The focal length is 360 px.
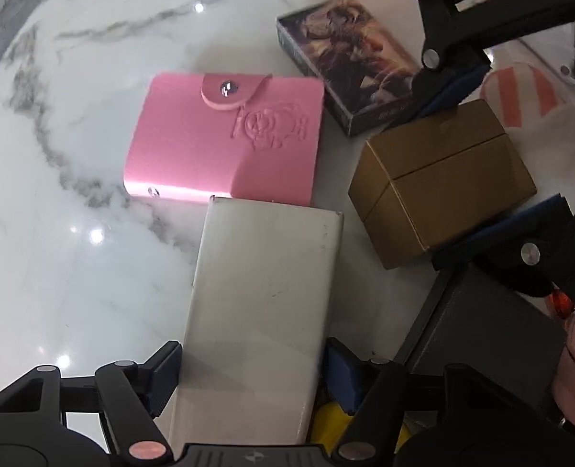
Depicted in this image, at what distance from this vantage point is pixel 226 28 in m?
0.227

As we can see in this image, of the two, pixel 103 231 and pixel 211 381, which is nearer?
pixel 211 381

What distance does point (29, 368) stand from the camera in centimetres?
17.9

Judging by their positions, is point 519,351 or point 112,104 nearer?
point 519,351

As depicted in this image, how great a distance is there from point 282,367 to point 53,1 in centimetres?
42.6

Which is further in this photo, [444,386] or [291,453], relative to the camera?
[444,386]

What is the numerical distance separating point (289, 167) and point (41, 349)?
189 mm

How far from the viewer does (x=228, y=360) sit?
0.126 metres

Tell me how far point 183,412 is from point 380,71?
0.194 metres

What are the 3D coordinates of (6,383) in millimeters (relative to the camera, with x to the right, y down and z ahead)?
(-195, 102, 177)

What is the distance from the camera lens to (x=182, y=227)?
0.193 m

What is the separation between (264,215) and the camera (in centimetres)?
13.8

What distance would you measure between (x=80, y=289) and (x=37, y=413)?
0.149m

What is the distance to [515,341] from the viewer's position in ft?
0.436

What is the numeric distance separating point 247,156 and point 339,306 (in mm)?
88

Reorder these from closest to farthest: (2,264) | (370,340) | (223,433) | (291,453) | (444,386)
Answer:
(291,453), (444,386), (223,433), (370,340), (2,264)

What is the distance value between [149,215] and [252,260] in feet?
0.305

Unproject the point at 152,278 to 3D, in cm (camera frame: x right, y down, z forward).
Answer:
(-7.4, 2.4, 18.7)

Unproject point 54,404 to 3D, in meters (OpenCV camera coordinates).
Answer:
(-0.054, 0.039, 0.063)

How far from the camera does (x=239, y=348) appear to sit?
127 millimetres

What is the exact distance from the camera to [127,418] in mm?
64

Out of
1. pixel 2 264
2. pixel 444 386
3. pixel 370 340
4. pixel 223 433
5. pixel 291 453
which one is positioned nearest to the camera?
pixel 291 453

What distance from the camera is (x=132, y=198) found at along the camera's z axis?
0.655ft
